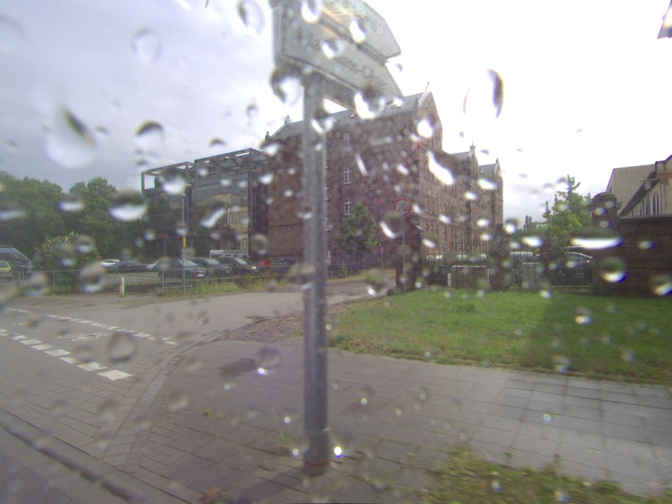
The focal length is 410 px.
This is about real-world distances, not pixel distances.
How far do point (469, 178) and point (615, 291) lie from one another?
59.3 metres

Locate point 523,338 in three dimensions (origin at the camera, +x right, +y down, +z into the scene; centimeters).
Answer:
(303, 135, 669)

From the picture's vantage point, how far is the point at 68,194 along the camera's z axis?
224 feet

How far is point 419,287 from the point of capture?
1475 cm

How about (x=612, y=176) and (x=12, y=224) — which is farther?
(x=612, y=176)

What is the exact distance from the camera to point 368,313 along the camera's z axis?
10.0 meters

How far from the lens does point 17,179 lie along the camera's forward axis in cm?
6210

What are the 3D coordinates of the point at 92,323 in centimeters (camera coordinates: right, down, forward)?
(-567, 160, 952)

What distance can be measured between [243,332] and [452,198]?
56.5 meters

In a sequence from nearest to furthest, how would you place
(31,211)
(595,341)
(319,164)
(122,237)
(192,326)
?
1. (319,164)
2. (595,341)
3. (192,326)
4. (31,211)
5. (122,237)

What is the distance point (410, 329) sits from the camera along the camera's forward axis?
7.67 meters

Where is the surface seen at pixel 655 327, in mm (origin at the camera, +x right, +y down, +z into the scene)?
(5117, 1167, 6628)

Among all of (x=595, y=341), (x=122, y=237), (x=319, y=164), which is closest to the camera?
(x=319, y=164)

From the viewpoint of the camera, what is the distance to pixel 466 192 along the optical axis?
68135mm

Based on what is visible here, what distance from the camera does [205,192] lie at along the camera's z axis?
2556 inches

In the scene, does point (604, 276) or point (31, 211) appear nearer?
point (604, 276)

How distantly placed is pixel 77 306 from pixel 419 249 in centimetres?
1181

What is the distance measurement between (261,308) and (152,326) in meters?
3.86

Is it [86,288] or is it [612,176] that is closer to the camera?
[86,288]

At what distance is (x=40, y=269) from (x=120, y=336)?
53.2 feet

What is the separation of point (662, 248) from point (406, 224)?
747cm

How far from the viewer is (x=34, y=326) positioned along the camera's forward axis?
30.4 feet

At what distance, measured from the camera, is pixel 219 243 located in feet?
210
